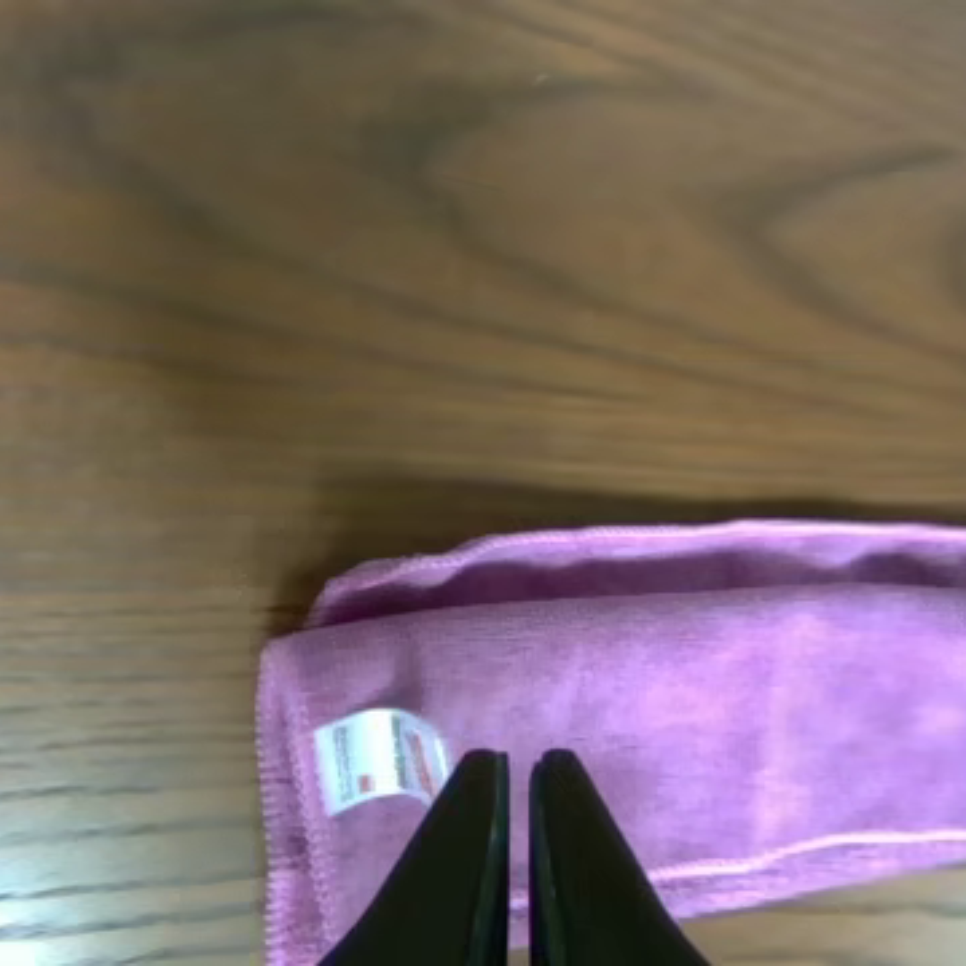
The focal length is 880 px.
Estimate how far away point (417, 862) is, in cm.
6.7
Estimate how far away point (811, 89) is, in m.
0.278
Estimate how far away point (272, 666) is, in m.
0.201
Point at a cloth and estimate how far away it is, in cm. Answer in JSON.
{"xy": [862, 701], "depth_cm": 25.9}
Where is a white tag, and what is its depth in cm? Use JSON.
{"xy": [379, 747], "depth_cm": 19.6}
